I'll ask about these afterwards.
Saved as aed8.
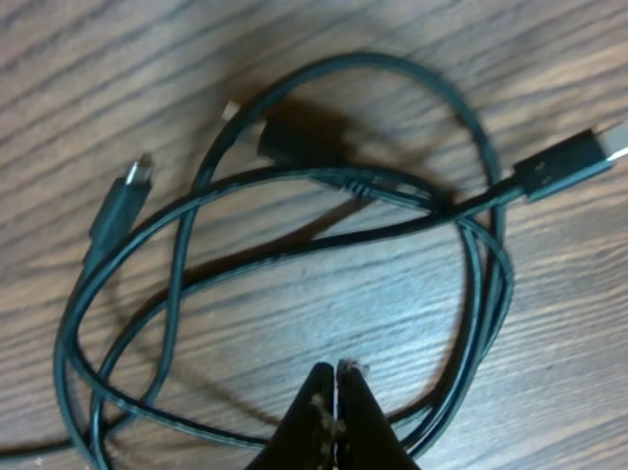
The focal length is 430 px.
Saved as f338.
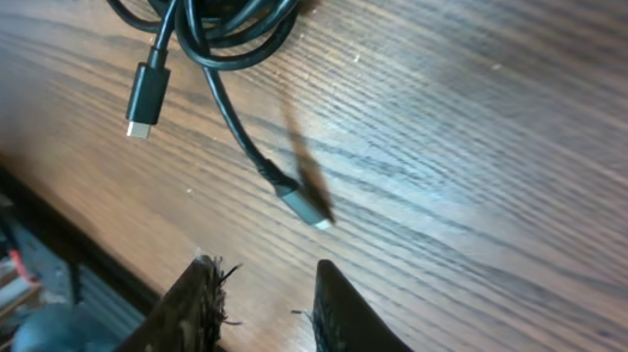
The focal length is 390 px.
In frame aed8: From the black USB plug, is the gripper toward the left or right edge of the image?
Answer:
left
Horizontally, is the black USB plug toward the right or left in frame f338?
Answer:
left
